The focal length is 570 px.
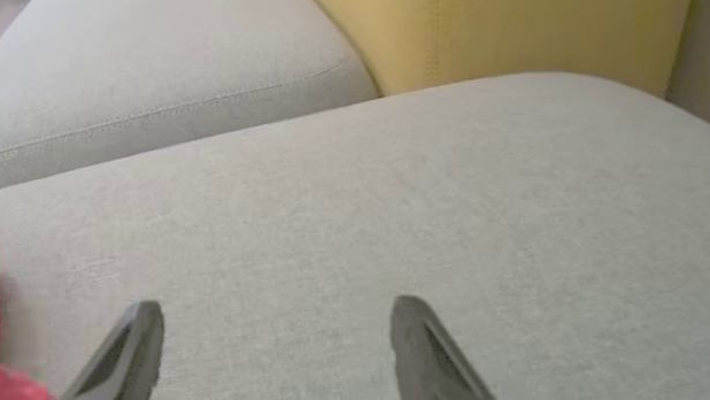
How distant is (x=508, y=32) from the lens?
61.6cm

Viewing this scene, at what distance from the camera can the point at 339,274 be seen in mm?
296

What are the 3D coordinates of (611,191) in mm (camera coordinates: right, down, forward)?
(145, -3, 350)

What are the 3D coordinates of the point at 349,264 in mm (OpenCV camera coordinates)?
(-3, 35, 302)

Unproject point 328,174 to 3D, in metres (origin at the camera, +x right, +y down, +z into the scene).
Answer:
(-0.019, -0.017, 0.385)

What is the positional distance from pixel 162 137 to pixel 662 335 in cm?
52.5

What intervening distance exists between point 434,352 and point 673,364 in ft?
0.644

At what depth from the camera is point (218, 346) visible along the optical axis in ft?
0.842

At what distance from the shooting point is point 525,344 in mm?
254

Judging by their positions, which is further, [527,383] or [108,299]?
[108,299]

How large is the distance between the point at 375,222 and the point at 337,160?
0.084 m

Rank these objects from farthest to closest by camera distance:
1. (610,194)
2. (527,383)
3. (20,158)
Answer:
(20,158)
(610,194)
(527,383)

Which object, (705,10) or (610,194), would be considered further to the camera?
(705,10)

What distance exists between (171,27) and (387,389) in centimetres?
67.8

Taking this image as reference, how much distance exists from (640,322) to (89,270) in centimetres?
28.4

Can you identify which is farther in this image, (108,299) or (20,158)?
(20,158)

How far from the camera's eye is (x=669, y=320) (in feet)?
0.869

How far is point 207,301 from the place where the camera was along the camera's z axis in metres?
0.283

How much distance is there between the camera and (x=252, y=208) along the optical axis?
13.89 inches

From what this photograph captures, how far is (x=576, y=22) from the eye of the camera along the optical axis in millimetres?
626

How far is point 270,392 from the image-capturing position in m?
0.235

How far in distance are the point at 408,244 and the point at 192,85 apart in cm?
42.7

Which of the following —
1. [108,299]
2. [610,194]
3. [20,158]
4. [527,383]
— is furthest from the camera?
[20,158]
